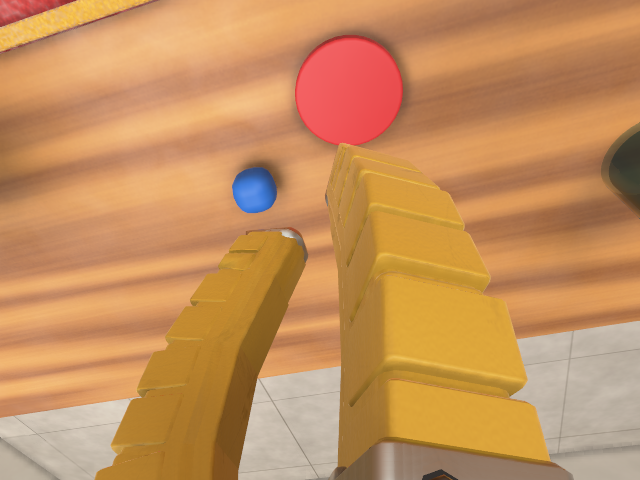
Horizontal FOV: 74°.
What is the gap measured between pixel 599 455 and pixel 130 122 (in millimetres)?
2490

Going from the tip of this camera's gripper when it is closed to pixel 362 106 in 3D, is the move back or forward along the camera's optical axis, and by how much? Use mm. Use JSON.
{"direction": "forward", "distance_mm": 95}

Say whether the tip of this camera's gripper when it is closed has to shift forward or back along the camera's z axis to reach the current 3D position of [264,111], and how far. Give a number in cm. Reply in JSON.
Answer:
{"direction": "forward", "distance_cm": 10.6}

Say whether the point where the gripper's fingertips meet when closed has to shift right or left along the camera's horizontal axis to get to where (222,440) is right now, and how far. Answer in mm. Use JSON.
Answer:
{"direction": "left", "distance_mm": 26}

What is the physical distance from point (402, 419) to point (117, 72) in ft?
0.837

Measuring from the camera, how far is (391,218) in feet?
0.212

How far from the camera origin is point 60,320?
36.2cm

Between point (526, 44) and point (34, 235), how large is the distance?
1.124 ft

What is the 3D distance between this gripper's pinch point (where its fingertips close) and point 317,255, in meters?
0.172

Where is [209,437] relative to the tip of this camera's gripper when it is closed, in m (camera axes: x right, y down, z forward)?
(-0.028, 0.041, -0.055)

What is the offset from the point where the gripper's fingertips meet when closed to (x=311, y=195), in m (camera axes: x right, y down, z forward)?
(-0.011, -0.029, 0.140)

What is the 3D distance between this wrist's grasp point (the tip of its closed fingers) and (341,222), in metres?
0.050

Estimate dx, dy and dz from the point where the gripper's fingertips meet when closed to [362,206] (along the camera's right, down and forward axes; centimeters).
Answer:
(0.2, -0.5, -7.0)

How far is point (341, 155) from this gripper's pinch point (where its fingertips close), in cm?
3.6

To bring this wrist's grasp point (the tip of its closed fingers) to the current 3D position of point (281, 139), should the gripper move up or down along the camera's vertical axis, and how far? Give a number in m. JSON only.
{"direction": "up", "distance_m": 0.061}

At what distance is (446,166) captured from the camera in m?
0.266

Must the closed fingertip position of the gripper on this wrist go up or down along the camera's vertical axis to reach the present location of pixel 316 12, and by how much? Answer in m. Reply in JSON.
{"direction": "up", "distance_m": 0.116}

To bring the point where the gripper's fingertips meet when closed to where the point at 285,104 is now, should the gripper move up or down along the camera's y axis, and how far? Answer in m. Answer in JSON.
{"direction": "up", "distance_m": 0.078}

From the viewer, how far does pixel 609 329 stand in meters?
1.498

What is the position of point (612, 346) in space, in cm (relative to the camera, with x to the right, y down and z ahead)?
(107.8, 39.3, 155.3)
